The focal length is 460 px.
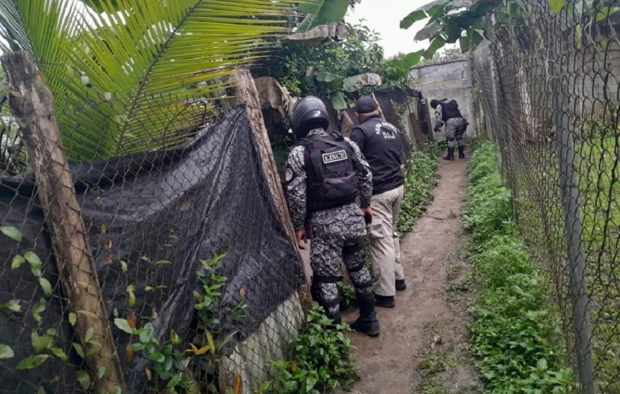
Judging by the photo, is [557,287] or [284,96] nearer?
[557,287]

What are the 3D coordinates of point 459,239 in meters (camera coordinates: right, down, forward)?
(1.91, 0.55, 5.88)

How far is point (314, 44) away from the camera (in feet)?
17.0

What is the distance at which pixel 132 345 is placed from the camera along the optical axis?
1.83 metres

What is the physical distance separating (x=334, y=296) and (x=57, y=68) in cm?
246

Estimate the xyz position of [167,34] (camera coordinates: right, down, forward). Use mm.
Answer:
(-669, -761, 2156)

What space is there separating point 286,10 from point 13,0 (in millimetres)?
1248

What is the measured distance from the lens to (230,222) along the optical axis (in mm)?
2744

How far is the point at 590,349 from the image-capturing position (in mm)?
2033

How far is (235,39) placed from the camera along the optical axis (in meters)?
2.31

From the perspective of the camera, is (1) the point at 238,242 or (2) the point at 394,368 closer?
(1) the point at 238,242

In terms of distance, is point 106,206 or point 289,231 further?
point 289,231

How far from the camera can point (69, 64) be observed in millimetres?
2150

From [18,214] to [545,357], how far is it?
111 inches

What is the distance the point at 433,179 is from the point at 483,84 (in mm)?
2194

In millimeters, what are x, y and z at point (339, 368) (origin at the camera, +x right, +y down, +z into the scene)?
(203, 1182, 3164)

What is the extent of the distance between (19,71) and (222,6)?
940 millimetres

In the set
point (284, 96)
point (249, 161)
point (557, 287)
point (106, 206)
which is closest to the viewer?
point (106, 206)

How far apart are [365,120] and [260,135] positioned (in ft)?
5.00

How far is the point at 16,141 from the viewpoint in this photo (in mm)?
2039

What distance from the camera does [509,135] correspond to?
16.4ft

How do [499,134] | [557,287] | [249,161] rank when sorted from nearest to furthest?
[557,287]
[249,161]
[499,134]

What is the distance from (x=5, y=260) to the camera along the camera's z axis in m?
1.51
